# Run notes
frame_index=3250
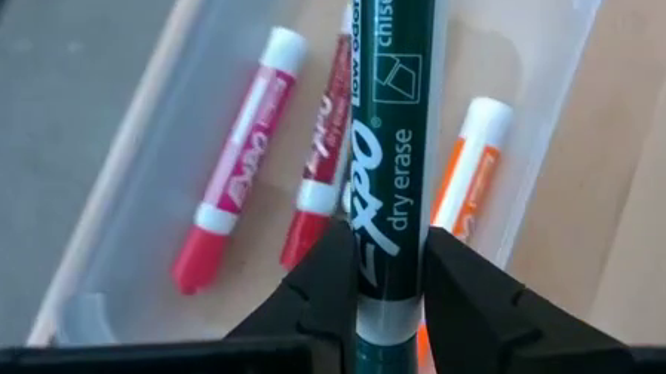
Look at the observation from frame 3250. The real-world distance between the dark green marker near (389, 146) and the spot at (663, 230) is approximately 7 in.
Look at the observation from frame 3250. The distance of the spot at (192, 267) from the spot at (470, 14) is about 7 in.
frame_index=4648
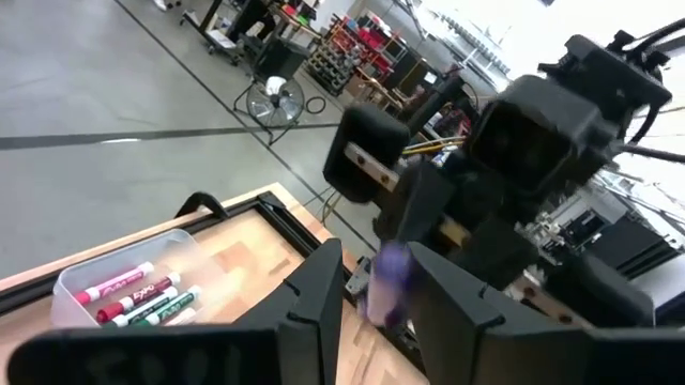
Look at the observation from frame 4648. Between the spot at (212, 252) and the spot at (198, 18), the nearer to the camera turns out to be the spot at (212, 252).
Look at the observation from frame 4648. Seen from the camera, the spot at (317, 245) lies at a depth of 34 in.
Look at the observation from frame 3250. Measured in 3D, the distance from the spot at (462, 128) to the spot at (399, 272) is 5 in.
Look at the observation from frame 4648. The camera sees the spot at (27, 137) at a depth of 63 in.
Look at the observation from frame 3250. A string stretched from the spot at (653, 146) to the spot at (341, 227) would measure 7 in.
